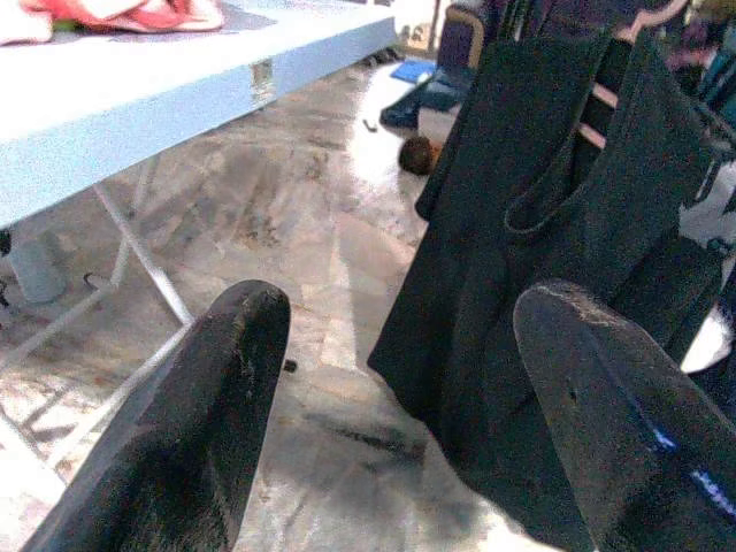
farther from viewpoint pixel (135,355) vs pixel (627,181):
Pixel (135,355)
camera range to pixel (9,373):
93.7 centimetres
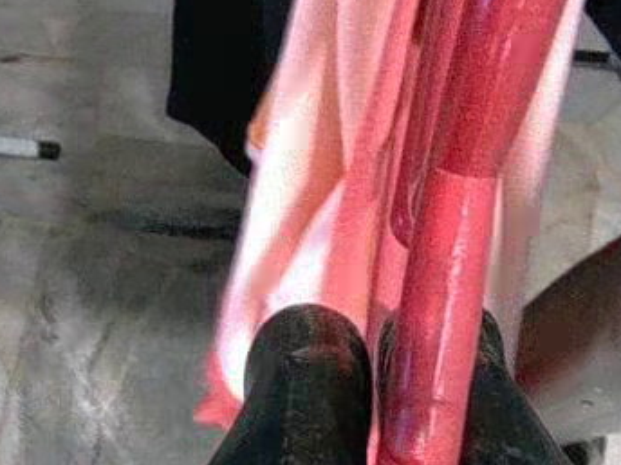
farther from viewpoint the pink bar near (454,274) vs pixel (98,206):
Pixel (98,206)
camera range to pixel (567,191):
101.1 centimetres
